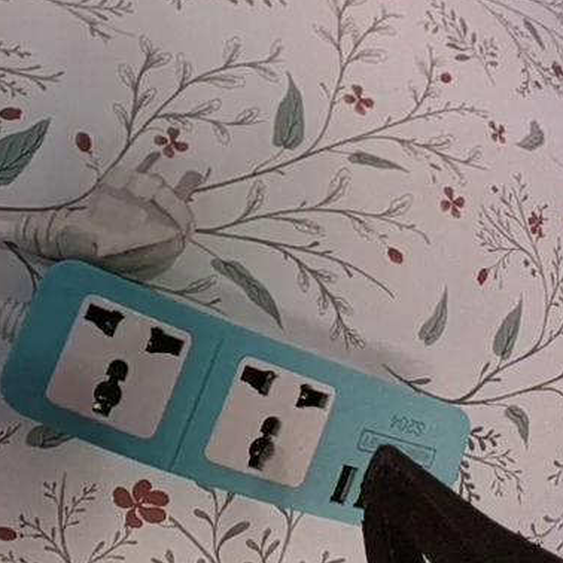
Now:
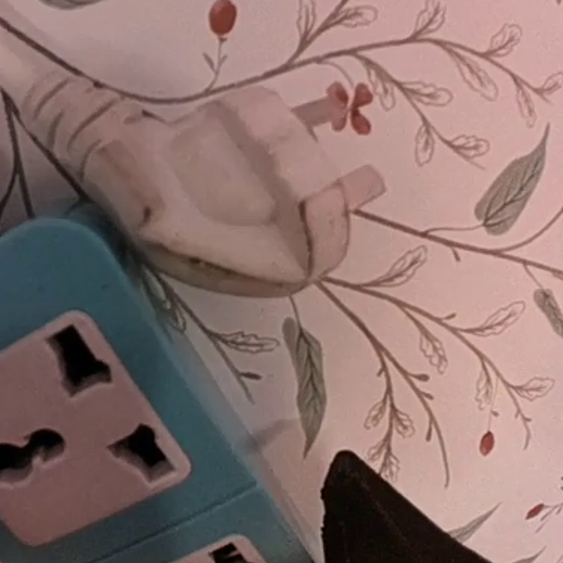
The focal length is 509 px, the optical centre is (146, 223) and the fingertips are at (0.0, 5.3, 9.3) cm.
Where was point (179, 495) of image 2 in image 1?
[197, 354]
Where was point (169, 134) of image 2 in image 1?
[86, 211]
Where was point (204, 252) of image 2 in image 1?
[128, 246]
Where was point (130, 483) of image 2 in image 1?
[169, 363]
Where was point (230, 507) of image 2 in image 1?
[226, 345]
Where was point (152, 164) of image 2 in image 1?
[85, 225]
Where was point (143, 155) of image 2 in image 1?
[80, 224]
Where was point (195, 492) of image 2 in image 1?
[203, 347]
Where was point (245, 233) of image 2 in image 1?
[140, 229]
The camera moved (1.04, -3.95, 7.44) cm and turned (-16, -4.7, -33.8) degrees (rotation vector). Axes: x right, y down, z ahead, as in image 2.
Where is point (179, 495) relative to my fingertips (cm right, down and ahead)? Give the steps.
In image 1: (197, 354)
Lens distortion: too large to triangulate
Depth by eye ≈ 7.5 cm
Right of the camera ≈ 0.5 cm
Down from the camera ≈ 4.4 cm
Offset = (right, down, depth) - fingertips = (0.5, 4.4, 7.5) - (0.0, 5.3, 9.3) = (0.5, -0.9, -1.8) cm
If I closed now, would that point be between the fingertips? maybe
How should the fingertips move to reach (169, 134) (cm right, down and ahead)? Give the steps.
In image 1: (86, 211)
Lens distortion: small
With the camera's turn undone = (86, 211) rotated by (16, 4.7, 33.8) degrees = (184, 51)
Shift in y = 51 - 134 = -83 px
Pixels from centre = 51 - 223 = -172 px
Depth = (focal length · move down - pixels from centre · move ahead) / shift = (509 · (-3.95) - (-172) · 7.44) / (-83) = (-2010.55 - (-1279.68)) / (-83) = -730.87 / (-83) = 8.8 cm
Right of the camera = (x - centre x) · depth / focal length = (169 - 146) · 8.8 / 509 = 0.4 cm
Down from the camera = (y - centre y) · depth / focal length = (134 - 223) · 8.8 / 509 = -1.5 cm
Offset = (right, down, depth) - fingertips = (0.4, -1.5, 8.8) - (0.0, 5.3, 9.3) = (0.4, -6.8, -0.5) cm
If I closed now, would that point be between the fingertips? no
